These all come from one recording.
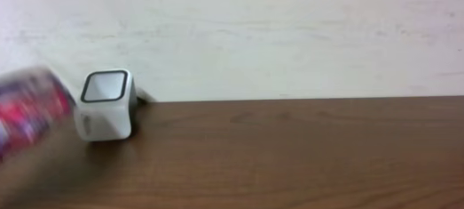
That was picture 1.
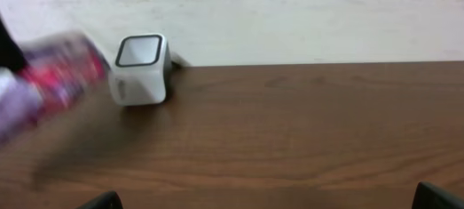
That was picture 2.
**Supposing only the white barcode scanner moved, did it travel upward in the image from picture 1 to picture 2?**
Yes.

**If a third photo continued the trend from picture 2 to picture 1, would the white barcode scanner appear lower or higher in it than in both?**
Lower.

